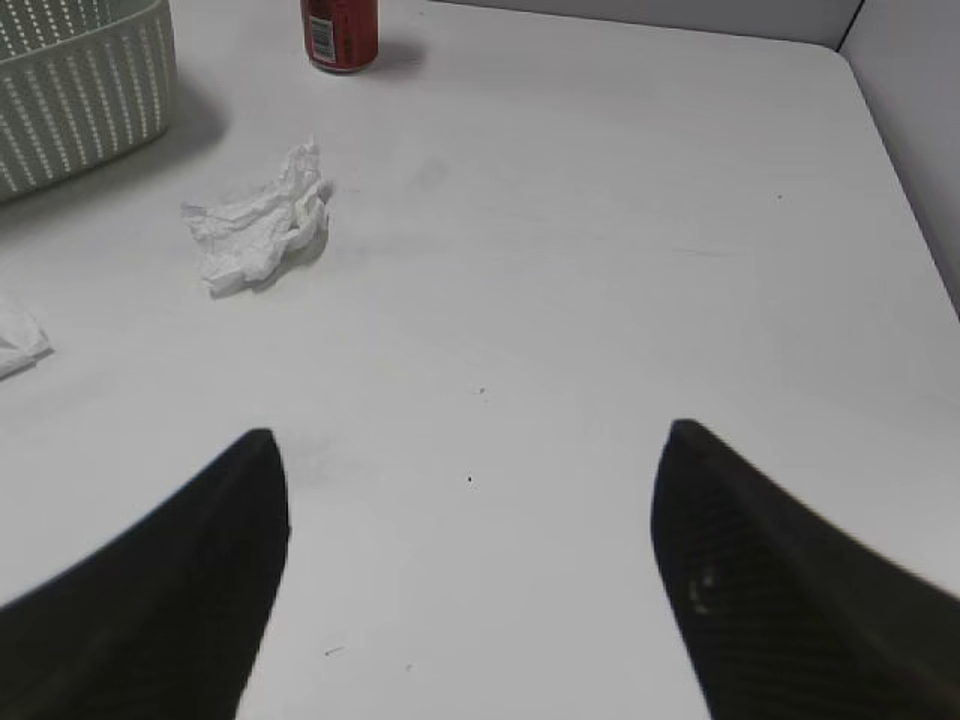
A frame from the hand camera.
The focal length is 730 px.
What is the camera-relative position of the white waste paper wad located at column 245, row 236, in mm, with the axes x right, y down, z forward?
(-143, -58, 444)
